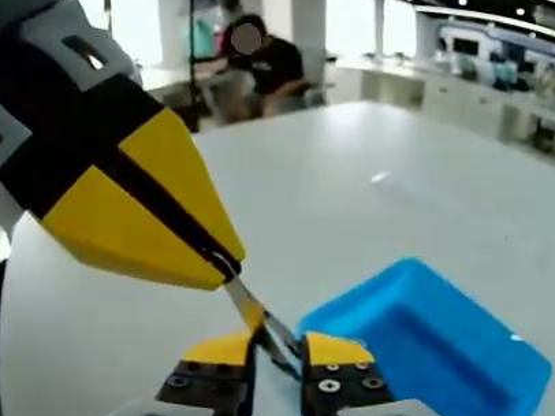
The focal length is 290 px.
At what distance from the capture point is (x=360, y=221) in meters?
0.377

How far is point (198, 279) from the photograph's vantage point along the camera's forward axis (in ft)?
0.232

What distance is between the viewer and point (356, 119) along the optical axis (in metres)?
0.796

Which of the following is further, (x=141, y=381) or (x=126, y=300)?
(x=126, y=300)

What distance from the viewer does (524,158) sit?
23.06 inches

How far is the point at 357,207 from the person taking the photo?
404 mm

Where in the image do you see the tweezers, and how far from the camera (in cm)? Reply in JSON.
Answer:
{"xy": [261, 327], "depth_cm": 9.4}

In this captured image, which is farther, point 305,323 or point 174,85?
point 174,85

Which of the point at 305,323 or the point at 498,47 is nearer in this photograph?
the point at 305,323

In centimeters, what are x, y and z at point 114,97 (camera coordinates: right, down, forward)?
(-4.9, -3.2, 7.2)

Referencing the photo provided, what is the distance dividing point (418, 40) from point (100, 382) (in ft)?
19.226

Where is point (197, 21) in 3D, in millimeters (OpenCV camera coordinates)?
(-485, -1117, 1435)

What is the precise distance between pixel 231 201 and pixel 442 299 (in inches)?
12.24

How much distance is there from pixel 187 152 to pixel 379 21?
536.2 cm

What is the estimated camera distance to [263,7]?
10.837 feet

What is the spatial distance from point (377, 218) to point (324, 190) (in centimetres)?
10.1

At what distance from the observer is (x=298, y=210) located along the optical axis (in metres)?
0.402

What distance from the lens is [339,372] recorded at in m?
0.075
